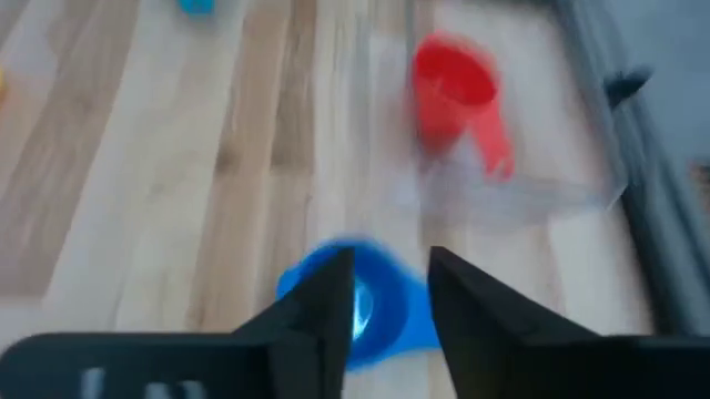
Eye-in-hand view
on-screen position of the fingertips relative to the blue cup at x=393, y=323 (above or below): above
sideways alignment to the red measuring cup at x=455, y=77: 8.3 cm right
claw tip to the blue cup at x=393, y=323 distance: 14.6 cm
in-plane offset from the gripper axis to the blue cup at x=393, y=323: 1.1 cm right; 10.4 cm down
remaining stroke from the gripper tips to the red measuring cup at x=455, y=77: 28.6 cm
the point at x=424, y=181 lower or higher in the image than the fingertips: higher
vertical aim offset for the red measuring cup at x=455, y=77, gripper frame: 4.6 cm up
